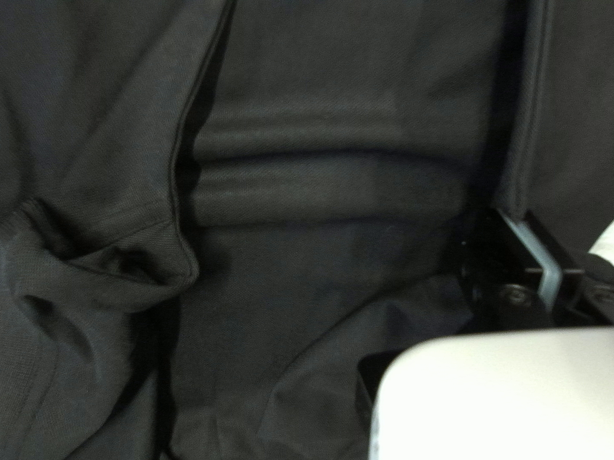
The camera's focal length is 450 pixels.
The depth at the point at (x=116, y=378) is 7.2 inches.
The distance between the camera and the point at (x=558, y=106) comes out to 7.3 inches.
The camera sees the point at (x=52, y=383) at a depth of 7.7 inches.
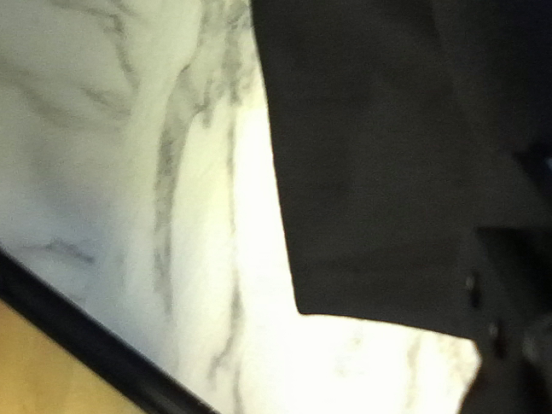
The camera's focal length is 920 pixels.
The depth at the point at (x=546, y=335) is 4.5 inches.
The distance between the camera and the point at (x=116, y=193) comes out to 20.9 inches.
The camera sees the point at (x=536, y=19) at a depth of 6.3 inches.
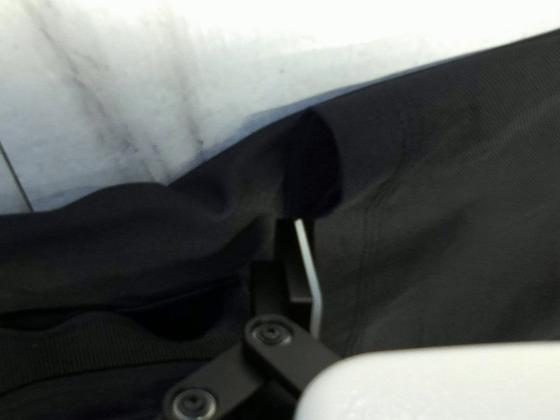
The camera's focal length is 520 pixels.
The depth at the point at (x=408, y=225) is 6.9 inches.
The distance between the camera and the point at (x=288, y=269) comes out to 4.7 inches.
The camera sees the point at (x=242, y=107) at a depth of 5.5 inches.
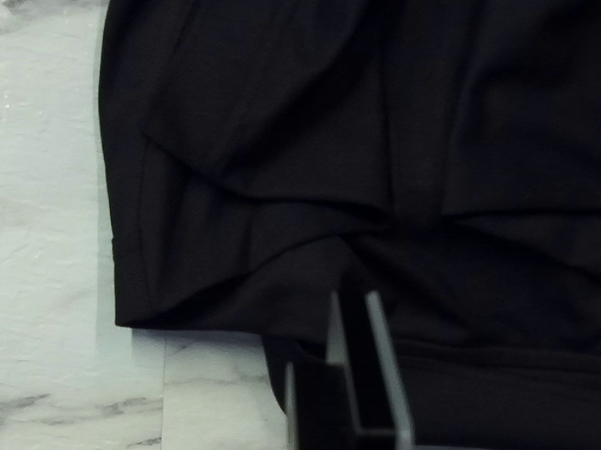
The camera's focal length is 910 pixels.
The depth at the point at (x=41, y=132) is 14.3 inches.
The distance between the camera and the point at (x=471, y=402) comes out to 14.7 inches.
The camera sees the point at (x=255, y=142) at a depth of 14.3 inches.
